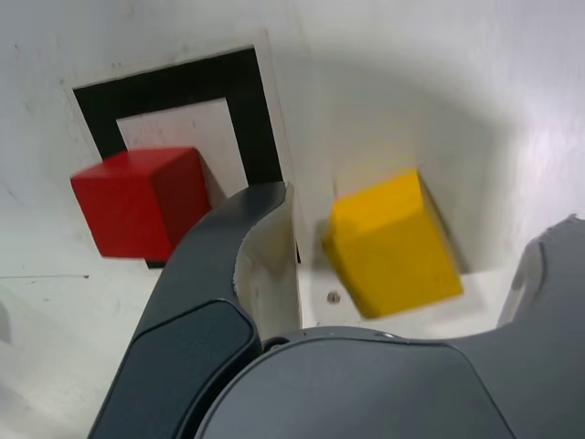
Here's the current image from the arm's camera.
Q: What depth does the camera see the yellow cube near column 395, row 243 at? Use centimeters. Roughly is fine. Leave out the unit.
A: 13
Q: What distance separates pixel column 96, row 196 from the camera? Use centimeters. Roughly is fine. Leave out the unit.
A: 15
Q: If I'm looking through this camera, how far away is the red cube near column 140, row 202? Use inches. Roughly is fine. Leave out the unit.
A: 6
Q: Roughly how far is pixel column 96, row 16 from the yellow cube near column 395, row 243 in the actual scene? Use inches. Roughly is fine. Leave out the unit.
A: 6
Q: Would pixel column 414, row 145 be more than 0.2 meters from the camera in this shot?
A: no
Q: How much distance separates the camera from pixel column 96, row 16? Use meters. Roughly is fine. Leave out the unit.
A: 0.16
